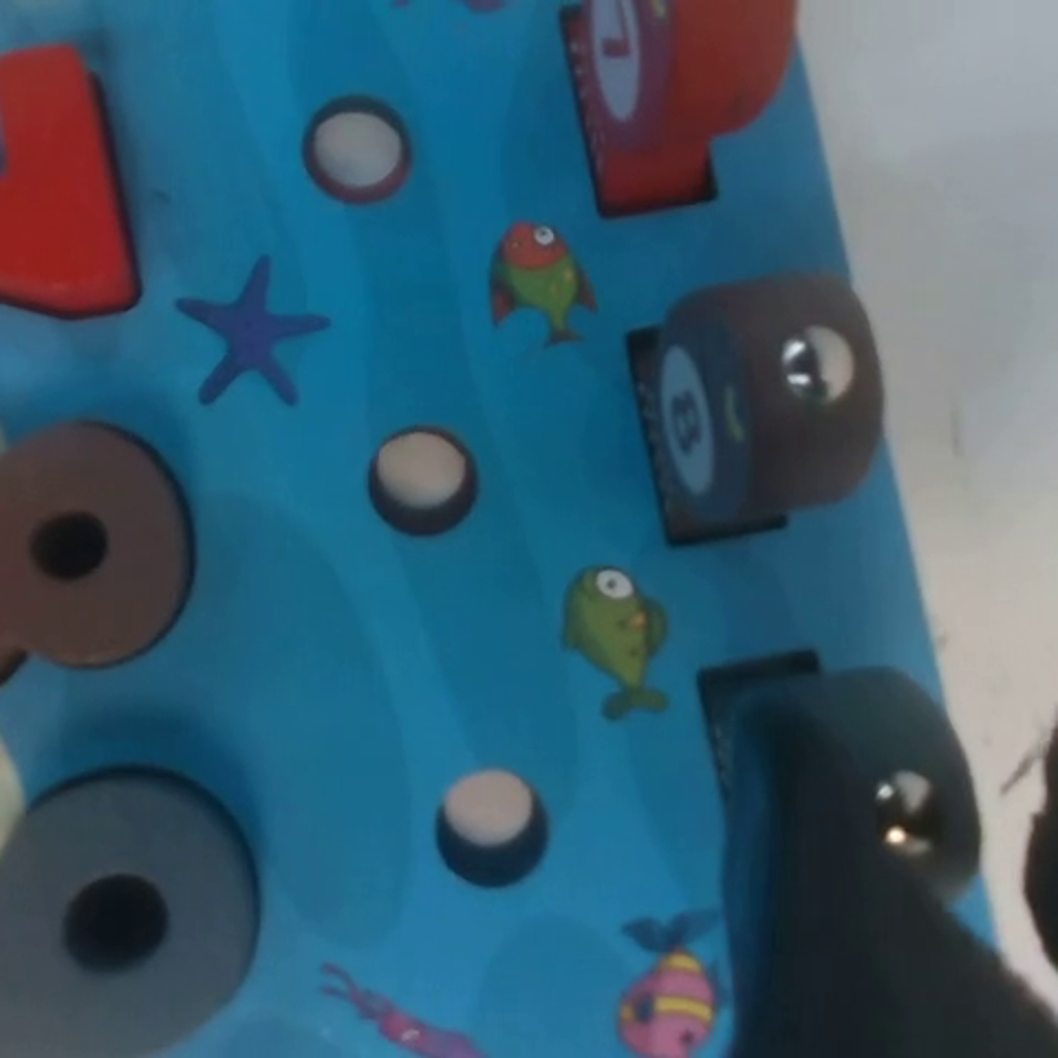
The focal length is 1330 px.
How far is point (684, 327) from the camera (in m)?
0.132
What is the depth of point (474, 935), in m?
0.143
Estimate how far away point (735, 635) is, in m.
0.148
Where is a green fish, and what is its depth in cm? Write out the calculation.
Location: (613, 627)
Opposite edges: (614, 569), (614, 719)
Size in pixels = 719 - 569 = 150 px
Actual size ~ 1.7 cm
Depth = focal length * actual size / size in pixels = 1330 * 1.7 / 150 = 15.1 cm
